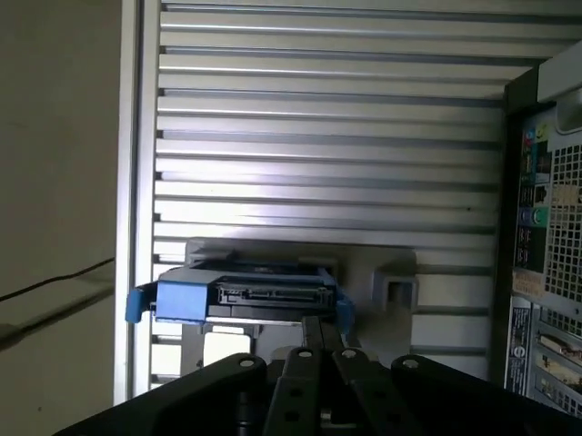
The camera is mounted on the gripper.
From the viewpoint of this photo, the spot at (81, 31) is 117.0 cm away.
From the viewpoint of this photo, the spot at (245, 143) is 33.9 cm away.
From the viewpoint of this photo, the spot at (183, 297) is 18.3 cm away.
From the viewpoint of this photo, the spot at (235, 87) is 33.8 cm away.
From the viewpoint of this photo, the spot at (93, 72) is 117.1 cm away.
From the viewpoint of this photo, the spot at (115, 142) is 117.4 cm away.
